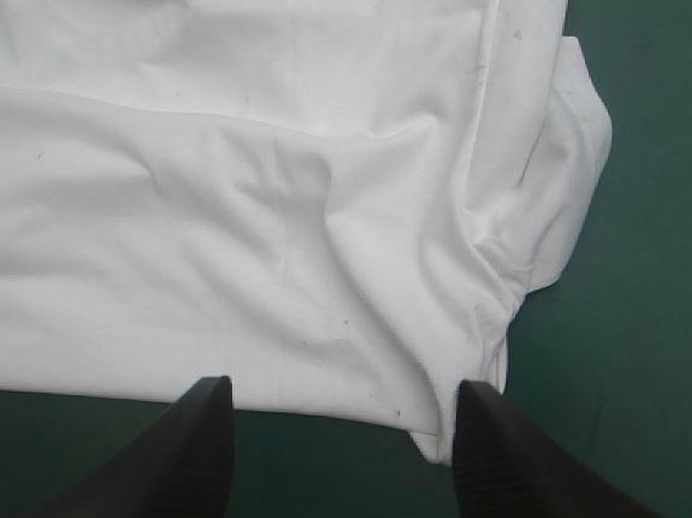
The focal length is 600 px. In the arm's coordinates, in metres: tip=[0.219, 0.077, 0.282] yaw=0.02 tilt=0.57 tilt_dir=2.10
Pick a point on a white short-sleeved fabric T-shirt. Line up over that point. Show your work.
White short-sleeved fabric T-shirt: at (309, 201)
Going straight down, the gripper lands at: (450, 374)
Error right in the picture ≈ -0.079 m
Error up in the picture ≈ 0.096 m
Picture right, in the arm's axes = (cos(yaw), sin(yaw)) = (cos(0.02), sin(0.02)) = (1.000, 0.020)
Picture up, in the arm's axes = (-sin(yaw), cos(yaw)) = (-0.020, 1.000)
Move = error right × picture right + error up × picture up = -0.079 × (1.000, 0.020) + 0.096 × (-0.020, 1.000) = (-0.081, 0.094) m
Goal = tip + move = (0.219, 0.077) + (-0.081, 0.094) = (0.138, 0.171) m
Length of the move = √((-0.081)² + 0.094²) = 0.124 m
Lined up to begin with (within 0.02 m)? 0.124 ≥ 0.02, so no
